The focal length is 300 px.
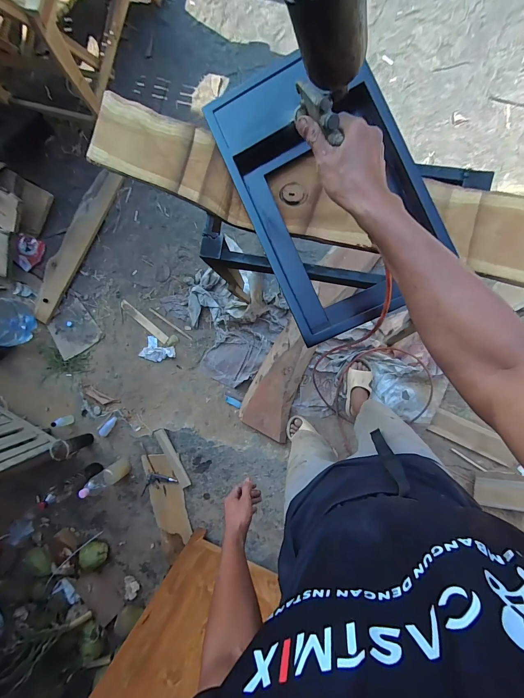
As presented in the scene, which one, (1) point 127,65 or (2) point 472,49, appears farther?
(1) point 127,65

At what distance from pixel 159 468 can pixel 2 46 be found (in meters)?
1.987

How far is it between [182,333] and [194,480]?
2.218 ft

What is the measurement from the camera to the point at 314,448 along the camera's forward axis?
0.792 m

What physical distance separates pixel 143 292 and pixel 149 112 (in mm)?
926

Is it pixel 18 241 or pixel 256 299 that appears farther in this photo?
pixel 18 241

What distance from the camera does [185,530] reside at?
1345 millimetres

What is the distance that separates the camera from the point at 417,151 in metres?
1.255

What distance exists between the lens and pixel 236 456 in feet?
4.365

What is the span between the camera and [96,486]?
122.8cm

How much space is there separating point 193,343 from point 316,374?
23.64 inches

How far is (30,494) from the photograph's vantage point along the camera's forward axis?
1.438 meters

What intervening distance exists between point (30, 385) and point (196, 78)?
5.436 feet

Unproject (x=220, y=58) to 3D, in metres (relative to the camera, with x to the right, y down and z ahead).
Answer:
(-0.190, -1.334, 1.392)

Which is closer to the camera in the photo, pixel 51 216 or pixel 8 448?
pixel 8 448

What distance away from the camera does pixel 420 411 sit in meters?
1.259

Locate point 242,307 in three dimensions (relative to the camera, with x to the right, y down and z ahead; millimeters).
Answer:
(-87, -188, 1383)

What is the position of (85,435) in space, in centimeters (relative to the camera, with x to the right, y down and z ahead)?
(-82.6, 40.4, 141.7)

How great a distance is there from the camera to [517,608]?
188mm

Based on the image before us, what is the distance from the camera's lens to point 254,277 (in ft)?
4.278

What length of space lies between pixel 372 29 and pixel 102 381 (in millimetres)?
1931
